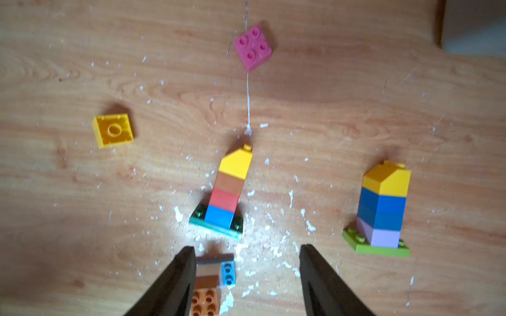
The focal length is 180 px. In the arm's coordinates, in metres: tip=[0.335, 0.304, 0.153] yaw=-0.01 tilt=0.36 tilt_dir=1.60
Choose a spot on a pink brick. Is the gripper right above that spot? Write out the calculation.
Pink brick: pixel (253, 46)
Spot straight below the gripper: (250, 184)
Error right in the picture ≈ 0.003 m
Error up in the picture ≈ 0.150 m
Picture right, in the arm's axes = (cos(yaw), sin(yaw)) = (cos(-0.01), sin(-0.01)) = (1.000, -0.010)
Picture up, in the arm's axes = (-sin(yaw), cos(yaw)) = (0.010, 1.000)
Move = error right × picture right + error up × picture up = 0.003 × (1.000, -0.010) + 0.150 × (0.010, 1.000) = (0.005, 0.150) m
New position = tip + move = (0.335, 0.304) + (0.005, 0.150) = (0.340, 0.454) m
Distance to move = √(0.005² + 0.150²) = 0.150 m
Lined up (within 0.02 m)? 0.150 ≥ 0.02, so no
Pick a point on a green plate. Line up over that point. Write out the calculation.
Green plate: pixel (217, 228)
Spot straight below the gripper: (250, 184)
Error right in the picture ≈ -0.038 m
Error up in the picture ≈ -0.040 m
Picture right, in the arm's axes = (cos(yaw), sin(yaw)) = (cos(-0.01), sin(-0.01)) = (1.000, -0.010)
Picture up, in the arm's axes = (-sin(yaw), cos(yaw)) = (0.010, 1.000)
Move = error right × picture right + error up × picture up = -0.038 × (1.000, -0.010) + (-0.040) × (0.010, 1.000) = (-0.038, -0.040) m
New position = tip + move = (0.335, 0.304) + (-0.038, -0.040) = (0.297, 0.264) m
Distance to move = √((-0.038)² + (-0.040)²) = 0.055 m
Lined up before the move (within 0.02 m)? 0.055 ≥ 0.02, so no
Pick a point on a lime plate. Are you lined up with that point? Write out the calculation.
Lime plate: pixel (377, 249)
Spot straight below the gripper: (250, 184)
Error right in the picture ≈ 0.151 m
Error up in the picture ≈ -0.064 m
Picture right, in the arm's axes = (cos(yaw), sin(yaw)) = (cos(-0.01), sin(-0.01)) = (1.000, -0.010)
Picture up, in the arm's axes = (-sin(yaw), cos(yaw)) = (0.010, 1.000)
Move = error right × picture right + error up × picture up = 0.151 × (1.000, -0.010) + (-0.064) × (0.010, 1.000) = (0.150, -0.066) m
New position = tip + move = (0.335, 0.304) + (0.150, -0.066) = (0.485, 0.238) m
Distance to move = √(0.150² + (-0.066)²) = 0.164 m
Lined up (within 0.02 m)? 0.164 ≥ 0.02, so no
